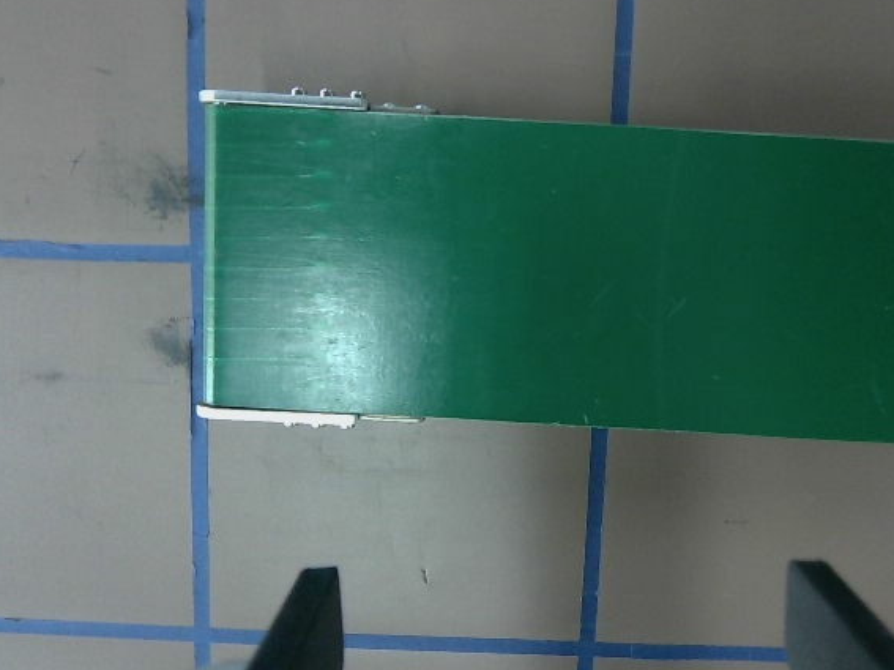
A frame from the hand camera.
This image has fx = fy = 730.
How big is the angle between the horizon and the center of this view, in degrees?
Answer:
80 deg
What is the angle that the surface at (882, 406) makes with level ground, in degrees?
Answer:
2 deg
